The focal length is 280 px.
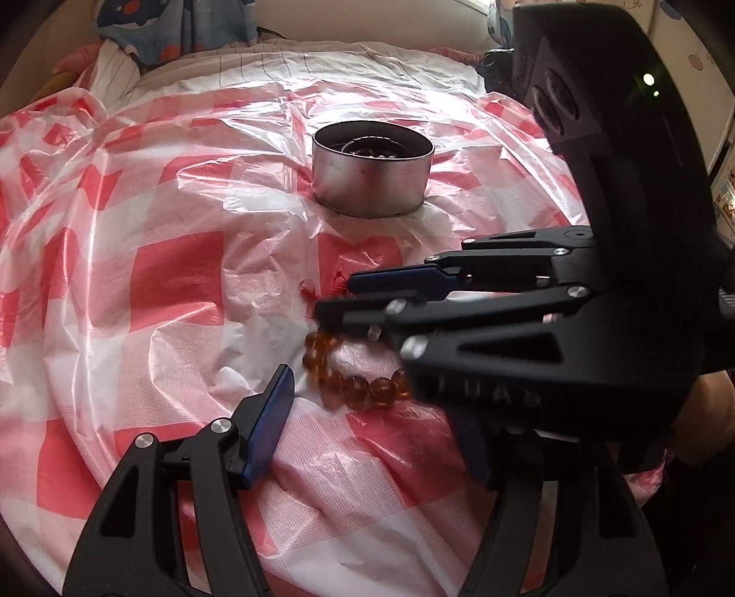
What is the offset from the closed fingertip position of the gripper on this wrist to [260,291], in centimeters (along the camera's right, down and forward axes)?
(-5.3, -3.9, 0.6)

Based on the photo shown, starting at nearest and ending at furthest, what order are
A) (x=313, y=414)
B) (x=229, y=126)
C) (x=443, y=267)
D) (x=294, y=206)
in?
(x=313, y=414), (x=443, y=267), (x=294, y=206), (x=229, y=126)

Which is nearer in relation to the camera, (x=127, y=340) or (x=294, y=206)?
(x=127, y=340)

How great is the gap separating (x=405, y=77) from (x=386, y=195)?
0.66 metres

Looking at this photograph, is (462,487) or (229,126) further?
(229,126)

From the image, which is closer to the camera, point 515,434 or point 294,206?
point 515,434

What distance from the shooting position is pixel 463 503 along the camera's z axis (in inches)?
2.76

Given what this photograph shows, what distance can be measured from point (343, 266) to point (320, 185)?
3.16 inches

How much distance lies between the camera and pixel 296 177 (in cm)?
21.9

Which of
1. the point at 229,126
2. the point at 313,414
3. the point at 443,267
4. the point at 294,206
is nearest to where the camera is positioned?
the point at 313,414

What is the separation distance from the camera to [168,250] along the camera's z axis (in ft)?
0.42

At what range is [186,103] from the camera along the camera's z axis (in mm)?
283

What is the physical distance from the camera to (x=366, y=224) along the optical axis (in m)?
0.19

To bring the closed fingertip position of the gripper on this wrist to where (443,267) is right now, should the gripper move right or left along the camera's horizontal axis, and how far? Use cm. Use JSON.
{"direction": "right", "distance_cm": 3.6}

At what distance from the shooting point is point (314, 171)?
20.2 cm

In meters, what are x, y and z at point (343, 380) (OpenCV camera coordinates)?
(-0.009, 0.034, 0.113)

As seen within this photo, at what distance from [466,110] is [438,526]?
0.57m

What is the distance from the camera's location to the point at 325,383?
111 millimetres

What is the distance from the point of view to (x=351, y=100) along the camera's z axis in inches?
13.77

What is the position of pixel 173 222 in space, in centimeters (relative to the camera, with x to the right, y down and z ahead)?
(-11.4, -4.5, 13.6)

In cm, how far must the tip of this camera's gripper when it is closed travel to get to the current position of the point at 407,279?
4.8

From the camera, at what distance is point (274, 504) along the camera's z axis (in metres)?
0.07

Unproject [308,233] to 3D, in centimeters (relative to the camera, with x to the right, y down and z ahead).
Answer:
(-3.4, -3.9, 16.2)

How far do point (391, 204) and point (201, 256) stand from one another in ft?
0.44

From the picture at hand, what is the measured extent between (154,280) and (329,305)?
9.8cm

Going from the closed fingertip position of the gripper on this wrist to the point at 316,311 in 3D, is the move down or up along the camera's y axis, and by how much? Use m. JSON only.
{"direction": "up", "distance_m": 0.029}

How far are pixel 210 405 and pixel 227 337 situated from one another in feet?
0.11
